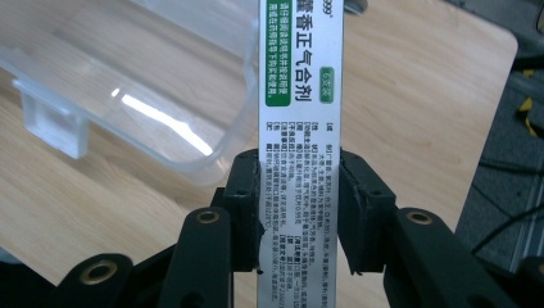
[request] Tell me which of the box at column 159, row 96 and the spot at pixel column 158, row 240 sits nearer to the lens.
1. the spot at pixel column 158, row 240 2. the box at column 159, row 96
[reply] 1
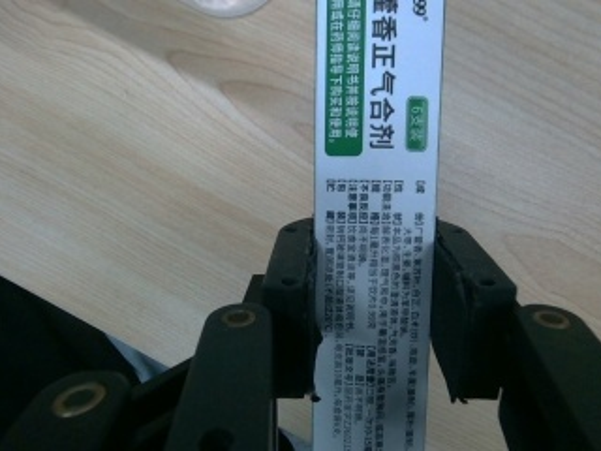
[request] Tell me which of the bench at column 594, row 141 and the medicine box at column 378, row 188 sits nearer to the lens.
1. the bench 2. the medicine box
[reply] 2
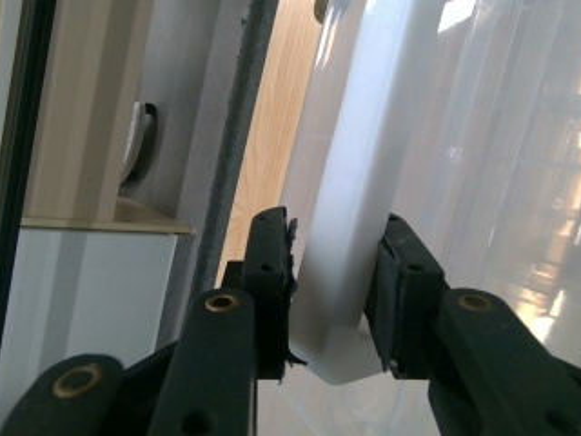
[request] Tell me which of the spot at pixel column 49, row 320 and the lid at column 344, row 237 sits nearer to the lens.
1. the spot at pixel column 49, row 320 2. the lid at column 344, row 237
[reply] 2
